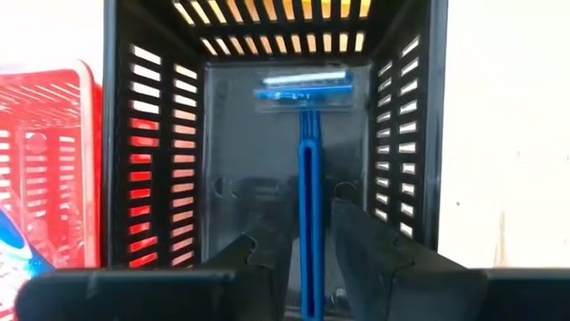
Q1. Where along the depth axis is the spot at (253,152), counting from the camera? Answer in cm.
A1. 14.5 cm, roughly.

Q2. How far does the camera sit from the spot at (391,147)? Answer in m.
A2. Close to 0.113 m.

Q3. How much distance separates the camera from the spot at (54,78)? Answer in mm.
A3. Its depth is about 108 mm.

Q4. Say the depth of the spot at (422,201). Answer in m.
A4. I'd say 0.089 m.

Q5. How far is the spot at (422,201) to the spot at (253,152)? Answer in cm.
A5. About 8.3 cm, straight-line.

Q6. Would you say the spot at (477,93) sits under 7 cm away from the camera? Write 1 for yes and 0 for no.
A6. 0

